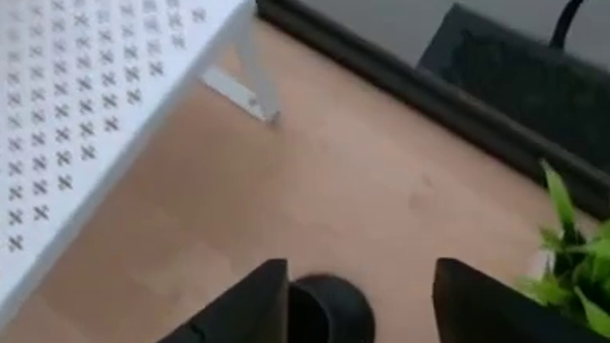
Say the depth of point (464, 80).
684 millimetres
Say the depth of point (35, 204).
224 millimetres
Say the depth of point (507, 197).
348 millimetres
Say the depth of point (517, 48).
692 millimetres
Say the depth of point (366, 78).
381 millimetres
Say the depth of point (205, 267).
348 millimetres
